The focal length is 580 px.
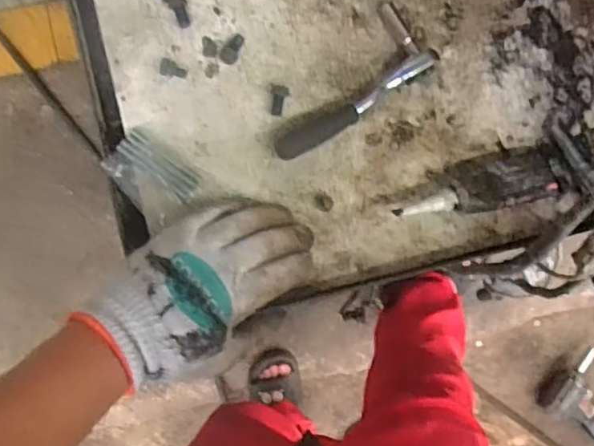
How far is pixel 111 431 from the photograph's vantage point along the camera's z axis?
126.1cm

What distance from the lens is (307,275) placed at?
45.0 centimetres

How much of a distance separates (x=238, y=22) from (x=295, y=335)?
36.16 inches

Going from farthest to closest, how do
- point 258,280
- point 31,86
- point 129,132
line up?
point 31,86 > point 129,132 > point 258,280

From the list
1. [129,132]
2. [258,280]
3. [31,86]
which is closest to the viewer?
[258,280]

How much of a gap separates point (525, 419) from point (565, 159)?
1.071 m

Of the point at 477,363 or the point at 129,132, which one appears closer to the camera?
the point at 129,132

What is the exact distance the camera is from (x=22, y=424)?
12.70 inches

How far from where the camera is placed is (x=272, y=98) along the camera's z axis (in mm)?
469

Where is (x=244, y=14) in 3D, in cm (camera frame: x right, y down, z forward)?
(-4.3, -17.0, 47.8)

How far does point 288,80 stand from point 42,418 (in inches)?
11.99

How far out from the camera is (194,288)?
0.392m

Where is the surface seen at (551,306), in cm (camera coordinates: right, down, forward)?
(59.2, 19.5, 137.5)

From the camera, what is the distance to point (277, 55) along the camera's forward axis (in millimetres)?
477

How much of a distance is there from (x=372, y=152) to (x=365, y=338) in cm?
91.8

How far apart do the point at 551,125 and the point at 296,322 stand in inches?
34.58

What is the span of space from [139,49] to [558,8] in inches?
13.90

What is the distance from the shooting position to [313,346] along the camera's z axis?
131.5 cm

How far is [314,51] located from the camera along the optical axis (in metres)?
0.482

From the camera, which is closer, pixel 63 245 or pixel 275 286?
pixel 275 286

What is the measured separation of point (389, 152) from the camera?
1.579 ft

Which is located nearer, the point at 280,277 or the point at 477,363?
the point at 280,277

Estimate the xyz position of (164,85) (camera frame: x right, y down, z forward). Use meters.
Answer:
(-0.106, -0.110, 0.466)
